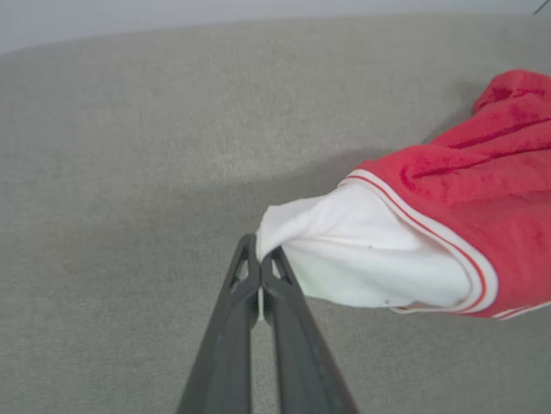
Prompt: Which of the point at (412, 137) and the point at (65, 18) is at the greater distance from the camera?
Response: point at (65, 18)

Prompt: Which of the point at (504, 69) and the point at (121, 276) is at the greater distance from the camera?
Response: point at (504, 69)

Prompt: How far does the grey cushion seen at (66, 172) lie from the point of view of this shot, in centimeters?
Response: 25.0

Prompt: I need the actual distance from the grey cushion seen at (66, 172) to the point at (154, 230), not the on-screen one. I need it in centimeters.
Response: 10.4

